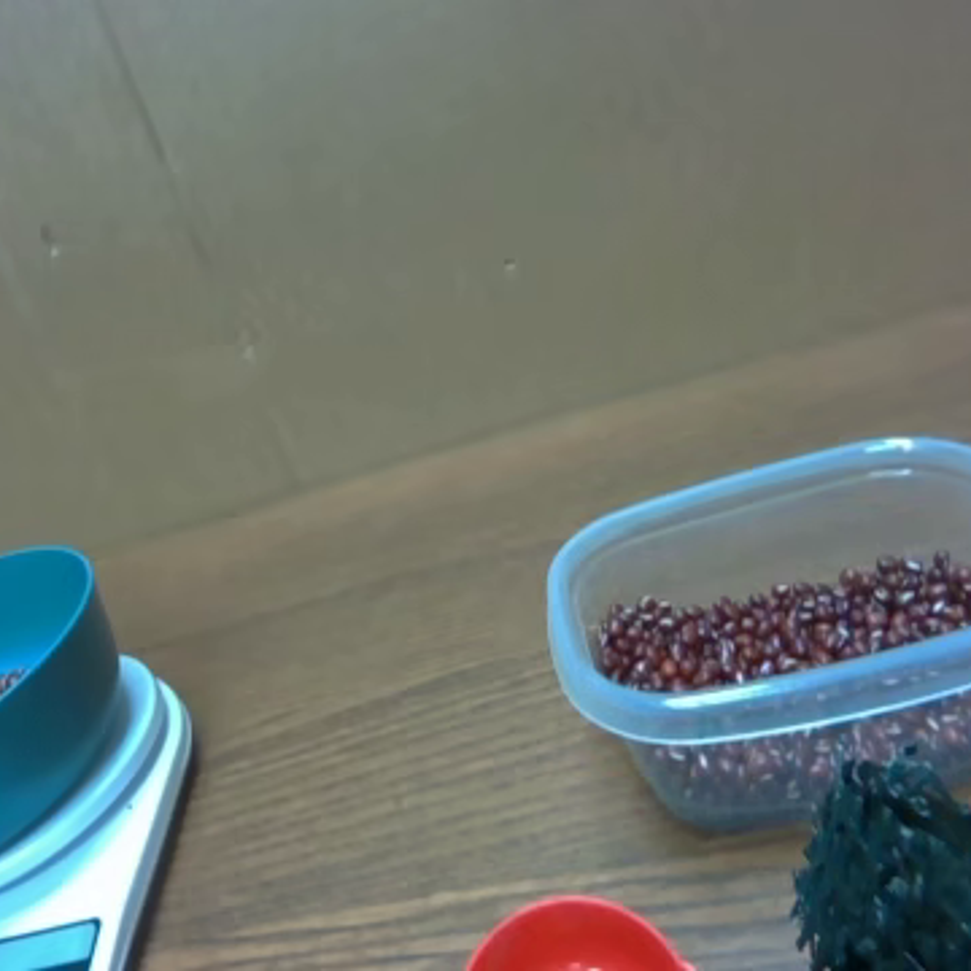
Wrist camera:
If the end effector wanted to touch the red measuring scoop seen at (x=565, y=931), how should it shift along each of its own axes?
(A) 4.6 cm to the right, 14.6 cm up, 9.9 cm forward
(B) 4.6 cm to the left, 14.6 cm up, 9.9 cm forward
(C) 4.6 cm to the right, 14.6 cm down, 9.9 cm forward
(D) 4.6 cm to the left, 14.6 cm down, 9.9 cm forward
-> C
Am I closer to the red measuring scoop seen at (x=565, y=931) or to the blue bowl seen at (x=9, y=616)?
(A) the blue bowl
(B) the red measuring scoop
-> B
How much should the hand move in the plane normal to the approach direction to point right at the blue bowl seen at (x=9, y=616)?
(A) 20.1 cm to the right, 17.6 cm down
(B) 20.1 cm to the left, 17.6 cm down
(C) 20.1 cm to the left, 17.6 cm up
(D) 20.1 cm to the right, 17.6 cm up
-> B
